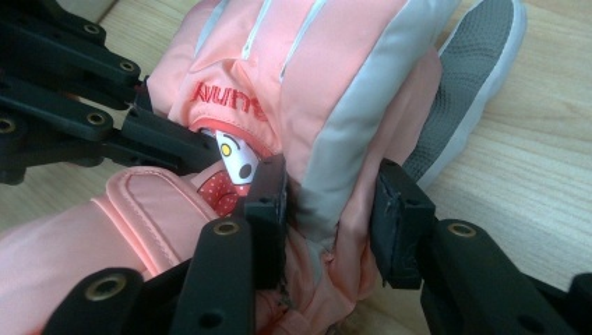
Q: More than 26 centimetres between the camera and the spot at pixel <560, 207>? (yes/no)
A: No
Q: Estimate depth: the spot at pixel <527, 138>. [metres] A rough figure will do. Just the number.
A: 0.13
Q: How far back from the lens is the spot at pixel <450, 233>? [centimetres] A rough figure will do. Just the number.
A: 6
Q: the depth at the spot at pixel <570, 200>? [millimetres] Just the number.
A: 115
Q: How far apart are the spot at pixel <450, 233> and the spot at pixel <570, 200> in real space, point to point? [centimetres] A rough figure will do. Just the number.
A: 9
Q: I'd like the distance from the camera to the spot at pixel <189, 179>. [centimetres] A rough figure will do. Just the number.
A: 9
